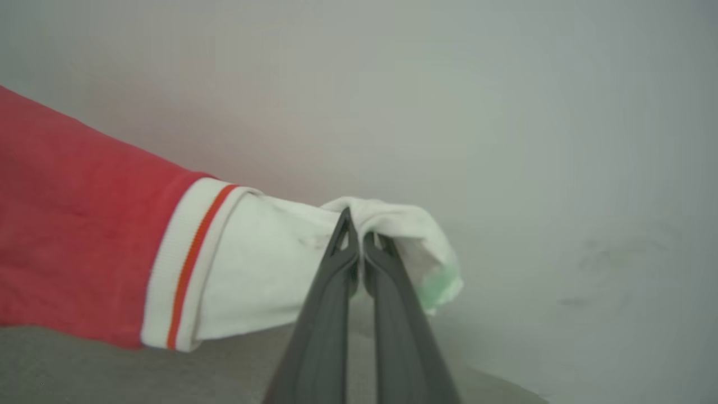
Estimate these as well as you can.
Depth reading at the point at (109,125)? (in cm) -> About 33 centimetres
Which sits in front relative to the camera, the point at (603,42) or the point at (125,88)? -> The point at (603,42)
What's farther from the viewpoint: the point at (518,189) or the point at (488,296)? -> The point at (488,296)
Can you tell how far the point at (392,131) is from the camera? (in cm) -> About 29 centimetres
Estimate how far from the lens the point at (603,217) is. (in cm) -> About 31 centimetres
